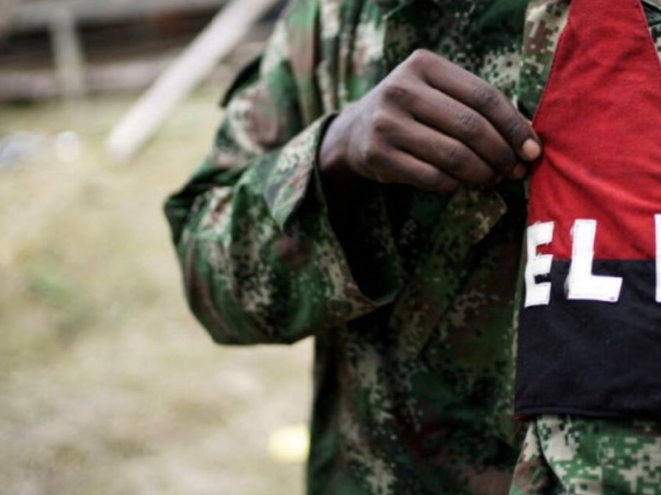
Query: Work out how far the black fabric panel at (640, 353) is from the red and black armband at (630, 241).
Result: 6.3 cm
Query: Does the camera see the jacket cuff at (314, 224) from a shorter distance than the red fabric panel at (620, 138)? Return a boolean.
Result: false
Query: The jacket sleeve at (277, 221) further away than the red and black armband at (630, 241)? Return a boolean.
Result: true
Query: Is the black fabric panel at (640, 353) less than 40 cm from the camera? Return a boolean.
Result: false
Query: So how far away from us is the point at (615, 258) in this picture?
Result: 80.0 cm
